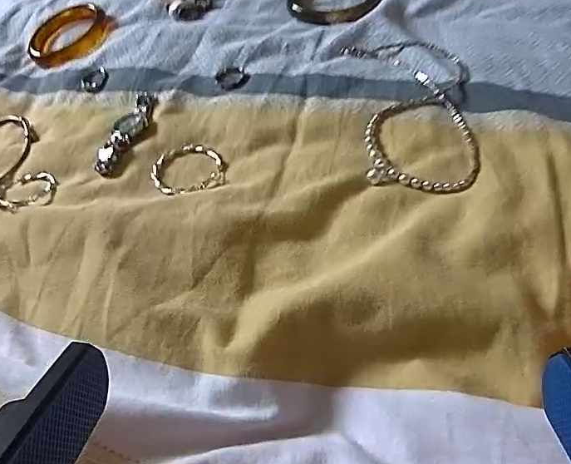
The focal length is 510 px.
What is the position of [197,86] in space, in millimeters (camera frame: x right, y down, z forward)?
(-58, -94, 320)

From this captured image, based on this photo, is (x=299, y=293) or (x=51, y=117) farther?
(x=51, y=117)

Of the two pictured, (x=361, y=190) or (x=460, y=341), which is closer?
(x=460, y=341)

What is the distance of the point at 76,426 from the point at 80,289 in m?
0.141

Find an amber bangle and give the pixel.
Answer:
(70, 35)

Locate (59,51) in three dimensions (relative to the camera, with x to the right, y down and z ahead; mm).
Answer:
(-189, -145, 376)

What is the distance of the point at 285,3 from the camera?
15.07 inches

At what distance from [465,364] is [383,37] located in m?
0.233

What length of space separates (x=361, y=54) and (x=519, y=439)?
9.91 inches

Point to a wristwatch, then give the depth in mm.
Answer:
[125,135], 294 mm

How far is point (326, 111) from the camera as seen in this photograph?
288 millimetres

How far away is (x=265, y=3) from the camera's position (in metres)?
0.389

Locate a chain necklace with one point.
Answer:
(423, 150)

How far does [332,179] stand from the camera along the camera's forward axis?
9.96 inches

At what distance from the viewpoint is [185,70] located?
33.5 cm

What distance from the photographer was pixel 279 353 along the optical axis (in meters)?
0.195

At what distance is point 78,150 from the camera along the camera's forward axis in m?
0.293

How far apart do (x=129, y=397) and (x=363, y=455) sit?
0.091 m

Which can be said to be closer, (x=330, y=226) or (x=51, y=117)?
(x=330, y=226)

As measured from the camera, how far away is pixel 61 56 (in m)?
0.376
